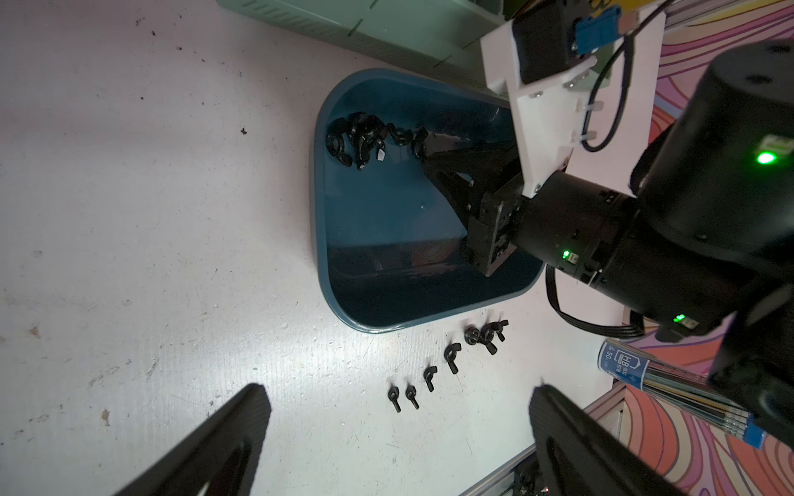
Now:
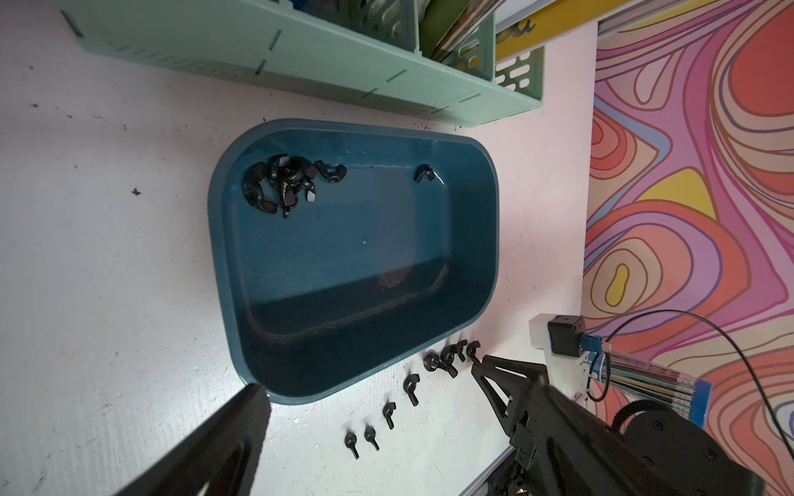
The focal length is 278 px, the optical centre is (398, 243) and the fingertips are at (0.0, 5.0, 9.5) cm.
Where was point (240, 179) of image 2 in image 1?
[325, 131]
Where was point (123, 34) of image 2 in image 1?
out of view
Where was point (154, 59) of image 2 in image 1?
[269, 15]
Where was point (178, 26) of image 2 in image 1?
out of view
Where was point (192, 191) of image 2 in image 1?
[285, 136]
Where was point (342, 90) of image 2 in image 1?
[418, 57]
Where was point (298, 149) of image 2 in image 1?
[375, 109]
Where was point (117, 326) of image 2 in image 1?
[219, 246]
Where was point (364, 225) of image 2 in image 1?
[423, 191]
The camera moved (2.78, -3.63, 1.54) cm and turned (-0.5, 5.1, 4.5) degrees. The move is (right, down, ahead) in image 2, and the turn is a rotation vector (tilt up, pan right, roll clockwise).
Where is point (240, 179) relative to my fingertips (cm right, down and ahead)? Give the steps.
Match in image 1: (325, 131)
Lens distortion: small
Corrected for the turn = (325, 131) rotated by (0.5, -5.1, -4.5) degrees = (288, 132)
Disparity in x = 288 - 240 = 48 px
Pixels from centre = 288 - 398 = -110 px
Depth = (focal length × move right - pixels from centre × move ahead) / disparity = (278 × 2.78 - (-110) × 1.54) / 48 = (772.84 - (-169.4)) / 48 = 942.24 / 48 = 19.6 cm
Right of the camera ≈ -11.1 cm
Down from the camera ≈ -4.3 cm
Offset = (right, down, depth) - fingertips = (-11.1, -4.3, 19.6) - (0.0, 5.0, 9.5) = (-11.1, -9.3, 10.1) cm
Between the fingers? no
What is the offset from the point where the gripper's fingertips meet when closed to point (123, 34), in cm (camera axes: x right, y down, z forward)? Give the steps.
Match in image 1: out of view, so can't triangulate
Depth by eye ≈ 13.4 cm
Right of the camera ≈ -13.3 cm
Down from the camera ≈ -9.5 cm
Offset = (right, down, depth) - fingertips = (-13.3, -9.5, 13.4) - (0.0, 5.0, 9.5) = (-13.3, -14.5, 3.9) cm
Between the fingers? no
